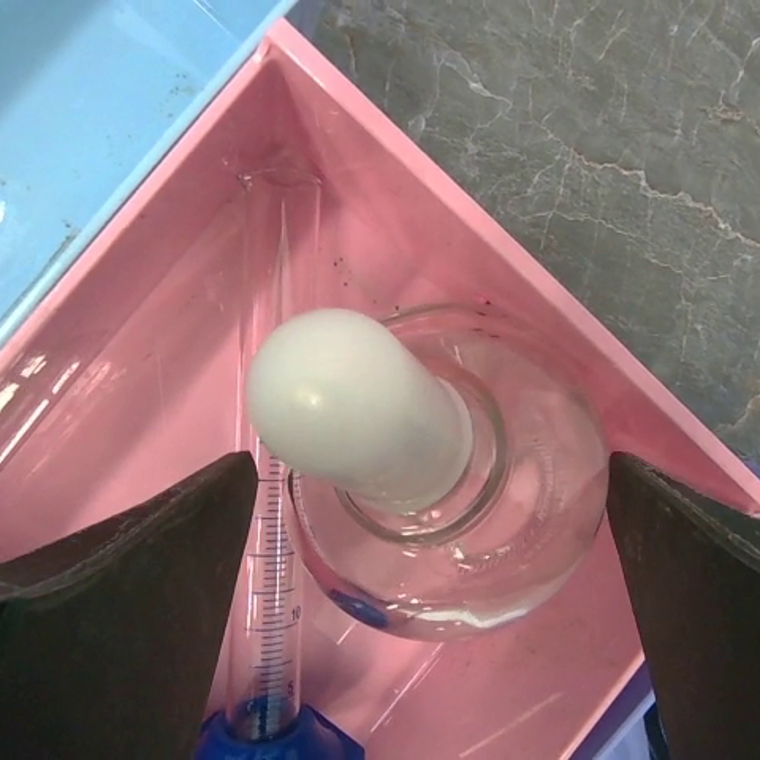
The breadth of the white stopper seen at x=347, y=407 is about 25 mm.
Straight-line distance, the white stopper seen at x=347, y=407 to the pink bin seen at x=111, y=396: 111 mm.
